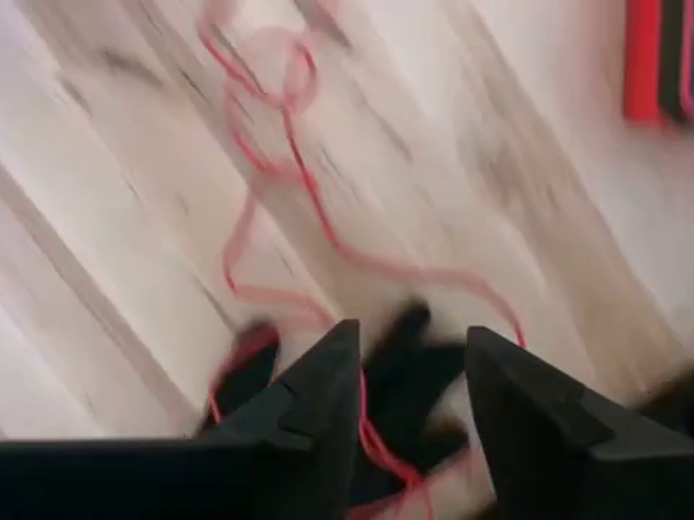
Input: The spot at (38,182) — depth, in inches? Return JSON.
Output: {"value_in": 8.9}
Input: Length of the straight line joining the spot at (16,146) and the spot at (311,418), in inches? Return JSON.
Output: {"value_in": 9.1}
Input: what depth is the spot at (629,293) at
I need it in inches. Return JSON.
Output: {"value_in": 9.0}
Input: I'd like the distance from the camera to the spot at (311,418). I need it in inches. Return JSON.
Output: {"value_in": 2.5}
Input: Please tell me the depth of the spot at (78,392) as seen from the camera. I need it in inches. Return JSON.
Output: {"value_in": 9.4}
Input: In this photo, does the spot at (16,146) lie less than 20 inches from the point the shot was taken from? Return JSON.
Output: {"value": true}
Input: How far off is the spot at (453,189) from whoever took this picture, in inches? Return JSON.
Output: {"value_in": 8.8}
